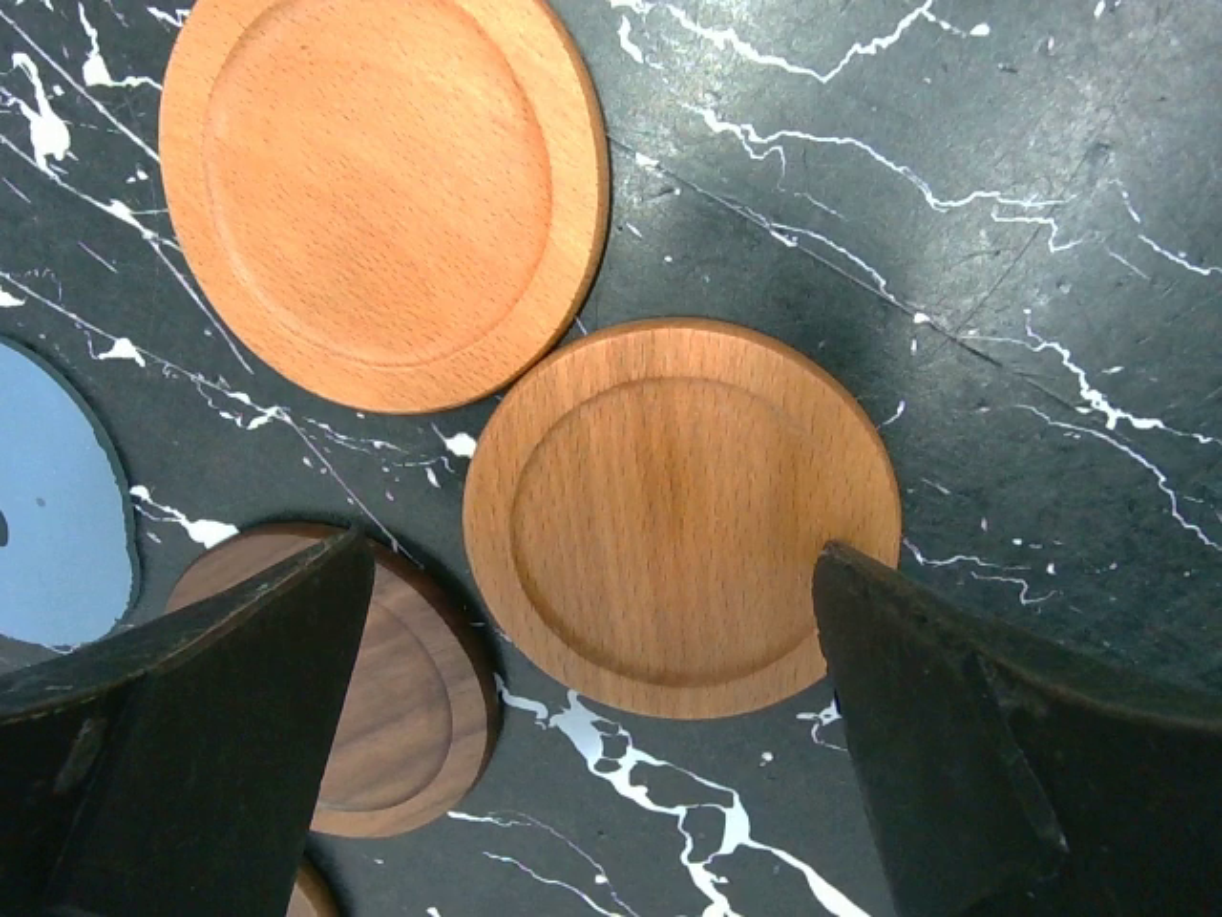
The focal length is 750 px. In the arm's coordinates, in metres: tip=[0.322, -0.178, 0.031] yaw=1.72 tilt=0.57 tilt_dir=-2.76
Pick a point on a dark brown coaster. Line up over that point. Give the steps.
Dark brown coaster: pixel (392, 707)
Going straight down, the gripper lands at: (594, 542)
Gap right in the image ≈ -0.051 m
Gap up in the image ≈ -0.050 m
Image right, in the arm's axes = (cos(yaw), sin(yaw)) = (cos(1.72), sin(1.72)) = (-0.149, 0.989)
Image up, in the arm's axes = (-sin(yaw), cos(yaw)) = (-0.989, -0.149)
Move = gap right × image right + gap up × image up = -0.051 × (-0.149, 0.989) + (-0.050) × (-0.989, -0.149) = (0.057, -0.043) m
New position = tip + move = (0.322, -0.178) + (0.057, -0.043) = (0.379, -0.221) m
Distance to move = √(0.057² + (-0.043)²) = 0.071 m
Lined up before moving (within 0.02 m)? 0.071 ≥ 0.02, so no
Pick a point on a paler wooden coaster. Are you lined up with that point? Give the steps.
Paler wooden coaster: pixel (678, 516)
Going straight down, the gripper lands at: (594, 542)
Gap right in the image ≈ 0.017 m
Gap up in the image ≈ 0.007 m
Image right, in the arm's axes = (cos(yaw), sin(yaw)) = (cos(1.72), sin(1.72)) = (-0.149, 0.989)
Image up, in the arm's axes = (-sin(yaw), cos(yaw)) = (-0.989, -0.149)
Move = gap right × image right + gap up × image up = 0.017 × (-0.149, 0.989) + 0.007 × (-0.989, -0.149) = (-0.009, 0.016) m
New position = tip + move = (0.322, -0.178) + (-0.009, 0.016) = (0.313, -0.162) m
Distance to move = √((-0.009)² + 0.016²) = 0.018 m
Lined up (within 0.02 m)? 0.018 < 0.02, so yes
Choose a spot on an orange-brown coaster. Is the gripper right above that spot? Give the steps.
Orange-brown coaster: pixel (382, 191)
Going straight down, the gripper lands at: (594, 542)
Gap right in the image ≈ -0.041 m
Gap up in the image ≈ 0.069 m
Image right, in the arm's axes = (cos(yaw), sin(yaw)) = (cos(1.72), sin(1.72)) = (-0.149, 0.989)
Image up, in the arm's axes = (-sin(yaw), cos(yaw)) = (-0.989, -0.149)
Move = gap right × image right + gap up × image up = -0.041 × (-0.149, 0.989) + 0.069 × (-0.989, -0.149) = (-0.062, -0.051) m
New position = tip + move = (0.322, -0.178) + (-0.062, -0.051) = (0.260, -0.229) m
Distance to move = √((-0.062)² + (-0.051)²) = 0.080 m
Lined up (within 0.02 m)? 0.080 ≥ 0.02, so no
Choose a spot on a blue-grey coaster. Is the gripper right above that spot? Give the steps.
Blue-grey coaster: pixel (58, 497)
Going straight down, the gripper lands at: (594, 542)
Gap right in the image ≈ -0.136 m
Gap up in the image ≈ -0.002 m
Image right, in the arm's axes = (cos(yaw), sin(yaw)) = (cos(1.72), sin(1.72)) = (-0.149, 0.989)
Image up, in the arm's axes = (-sin(yaw), cos(yaw)) = (-0.989, -0.149)
Move = gap right × image right + gap up × image up = -0.136 × (-0.149, 0.989) + (-0.002) × (-0.989, -0.149) = (0.022, -0.134) m
New position = tip + move = (0.322, -0.178) + (0.022, -0.134) = (0.344, -0.312) m
Distance to move = √(0.022² + (-0.134)²) = 0.136 m
Lined up (within 0.02 m)? 0.136 ≥ 0.02, so no
